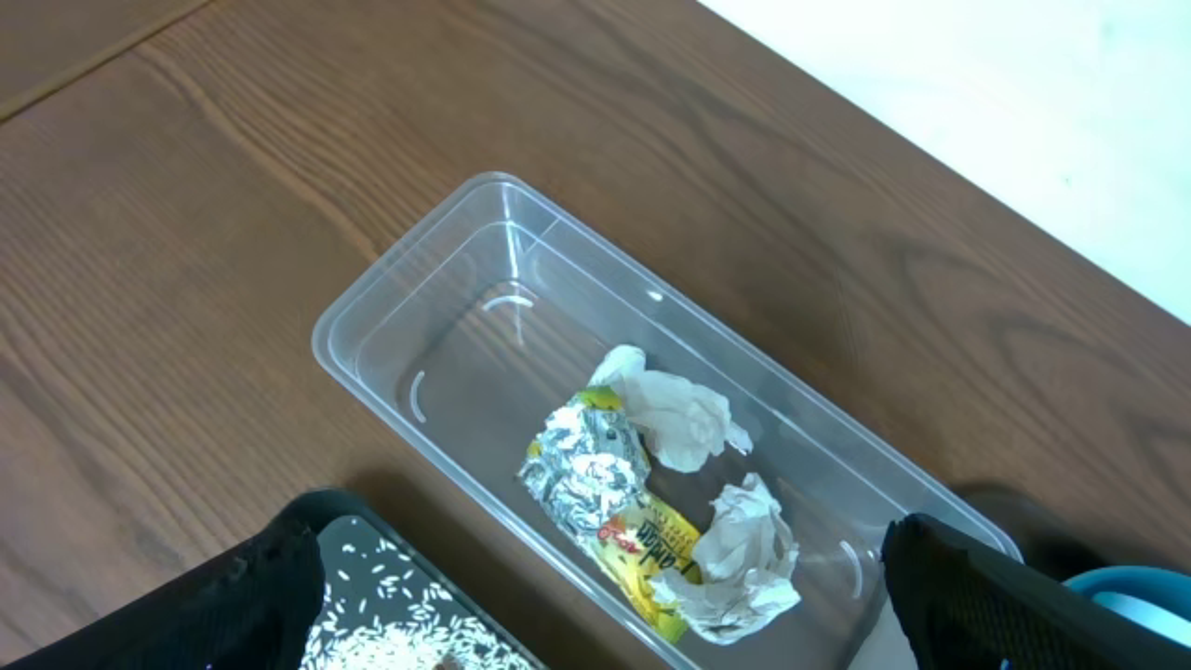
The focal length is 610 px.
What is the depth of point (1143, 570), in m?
0.317
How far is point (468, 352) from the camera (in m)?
0.377
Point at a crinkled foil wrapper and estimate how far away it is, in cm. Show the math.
Pixel: (585, 471)
Edges: (539, 502), (629, 426)
Apparent size = sqrt((629 - 539)^2 + (502 - 426)^2) = 118 px
Physical size: about 6.5 cm
Depth = focal length * physical size / apparent size = 610 * 6.5 / 118 = 33.6 cm
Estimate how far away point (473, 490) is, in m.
0.326
